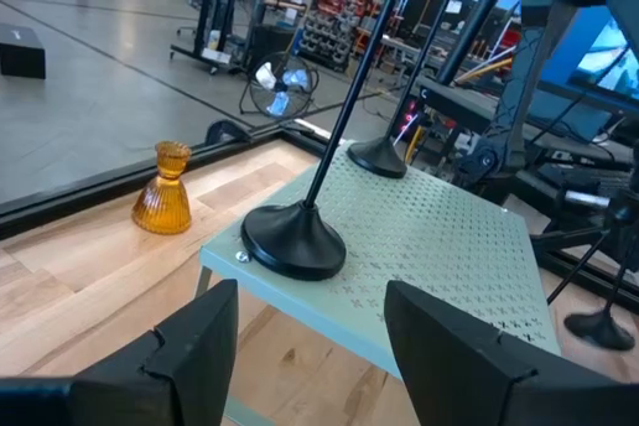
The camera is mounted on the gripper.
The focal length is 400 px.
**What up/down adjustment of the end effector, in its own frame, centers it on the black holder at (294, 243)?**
4.1 cm down

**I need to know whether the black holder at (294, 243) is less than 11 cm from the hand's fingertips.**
no

